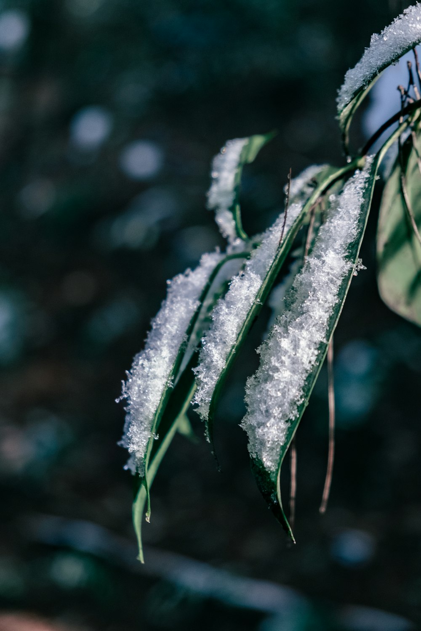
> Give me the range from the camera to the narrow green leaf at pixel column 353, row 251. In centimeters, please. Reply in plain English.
It's about 14.9 centimeters away.
